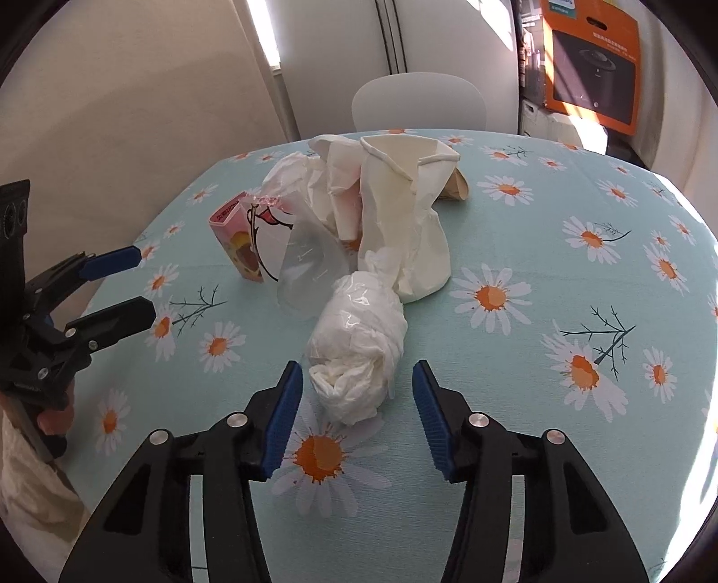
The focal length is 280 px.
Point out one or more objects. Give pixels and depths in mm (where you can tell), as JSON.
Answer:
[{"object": "pink carton", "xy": [234, 242], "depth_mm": 174}, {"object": "clear plastic cup", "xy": [305, 265]}, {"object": "crumpled tissue wad", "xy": [359, 354], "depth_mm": 107}]

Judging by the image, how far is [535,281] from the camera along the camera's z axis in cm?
15.6

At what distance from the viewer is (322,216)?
0.17 metres

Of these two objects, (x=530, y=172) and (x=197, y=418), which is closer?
(x=197, y=418)

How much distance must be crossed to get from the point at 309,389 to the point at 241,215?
0.392 feet

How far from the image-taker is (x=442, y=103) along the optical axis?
0.61 meters

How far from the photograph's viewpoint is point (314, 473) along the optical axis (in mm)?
113

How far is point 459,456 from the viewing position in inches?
2.53

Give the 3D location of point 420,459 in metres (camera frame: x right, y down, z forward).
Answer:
(0.031, 0.073, 0.109)

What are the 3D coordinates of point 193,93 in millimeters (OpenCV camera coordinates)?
(-332, -430, 382)

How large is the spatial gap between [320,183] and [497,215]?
14.9cm

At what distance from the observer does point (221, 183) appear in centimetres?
38.6

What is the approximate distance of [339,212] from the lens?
0.17 m

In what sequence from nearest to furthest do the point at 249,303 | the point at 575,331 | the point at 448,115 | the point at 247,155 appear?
the point at 575,331
the point at 249,303
the point at 247,155
the point at 448,115

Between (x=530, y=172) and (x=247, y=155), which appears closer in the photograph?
(x=530, y=172)

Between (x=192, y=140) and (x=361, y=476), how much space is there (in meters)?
0.61

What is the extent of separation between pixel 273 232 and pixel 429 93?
0.76 meters

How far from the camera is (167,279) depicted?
242mm
